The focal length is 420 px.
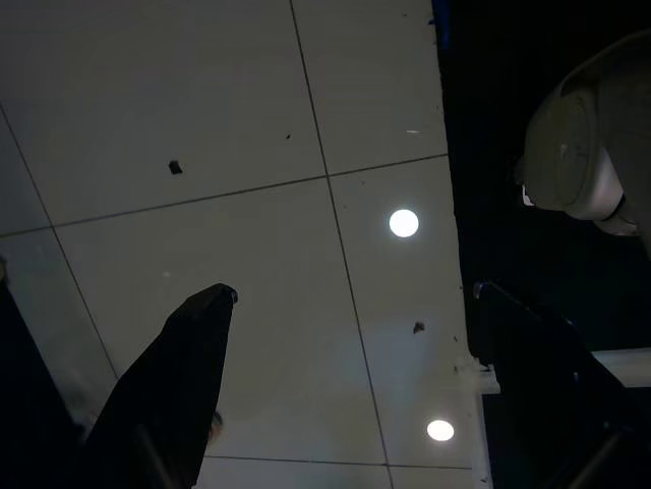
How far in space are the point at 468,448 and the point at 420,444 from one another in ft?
0.302

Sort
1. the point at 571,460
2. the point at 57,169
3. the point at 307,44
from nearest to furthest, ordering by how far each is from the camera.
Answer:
the point at 571,460 → the point at 307,44 → the point at 57,169

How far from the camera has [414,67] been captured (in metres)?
0.627

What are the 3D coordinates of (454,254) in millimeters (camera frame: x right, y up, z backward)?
(210, -19, -701)

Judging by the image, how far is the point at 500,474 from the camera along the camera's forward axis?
804 mm

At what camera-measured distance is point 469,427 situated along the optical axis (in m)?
0.794

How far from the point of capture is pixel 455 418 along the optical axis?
799 millimetres

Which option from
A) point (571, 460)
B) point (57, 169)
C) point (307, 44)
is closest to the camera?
point (571, 460)

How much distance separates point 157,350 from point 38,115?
1004mm

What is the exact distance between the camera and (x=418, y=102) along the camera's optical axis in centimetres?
64.1

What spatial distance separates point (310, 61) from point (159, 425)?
683 millimetres

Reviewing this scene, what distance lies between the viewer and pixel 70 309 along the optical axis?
97.1 cm

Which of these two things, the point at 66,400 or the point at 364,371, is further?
the point at 66,400

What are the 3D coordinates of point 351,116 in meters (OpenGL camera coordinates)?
(0.035, 0.205, -0.678)

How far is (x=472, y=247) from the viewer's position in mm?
685

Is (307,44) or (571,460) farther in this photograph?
(307,44)

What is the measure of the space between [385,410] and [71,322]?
2.476 feet

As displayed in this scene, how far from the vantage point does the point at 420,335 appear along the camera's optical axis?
76.7 cm

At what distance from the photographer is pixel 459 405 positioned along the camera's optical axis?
2.586ft

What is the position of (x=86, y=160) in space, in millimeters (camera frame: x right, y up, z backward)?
(-502, 170, -855)

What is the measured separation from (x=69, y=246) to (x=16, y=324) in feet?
0.956

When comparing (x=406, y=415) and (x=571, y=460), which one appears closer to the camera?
(x=571, y=460)

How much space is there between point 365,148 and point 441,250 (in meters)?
0.214
